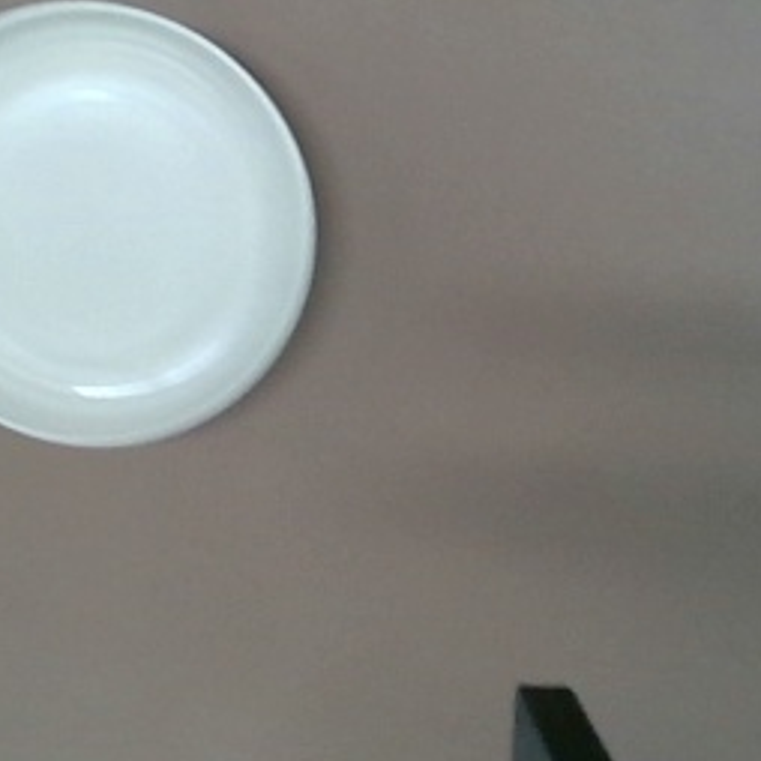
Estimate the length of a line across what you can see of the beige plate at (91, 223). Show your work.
Physical size ≈ 20.1 cm
Opposite edges: (91, 4), (91, 447)
Apparent size = 447 - 4 = 443 px
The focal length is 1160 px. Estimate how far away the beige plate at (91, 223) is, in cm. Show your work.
Distance from the camera = focal length · physical size / apparent size = 1160 · 20.1 / 443 = 52.6 cm
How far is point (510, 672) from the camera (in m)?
0.576
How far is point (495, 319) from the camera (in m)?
0.537
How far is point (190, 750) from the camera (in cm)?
59.3
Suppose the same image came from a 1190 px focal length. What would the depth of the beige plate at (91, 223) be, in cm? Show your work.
Distance from the camera = focal length · physical size / apparent size = 1190 · 20.1 / 443 = 54.0 cm
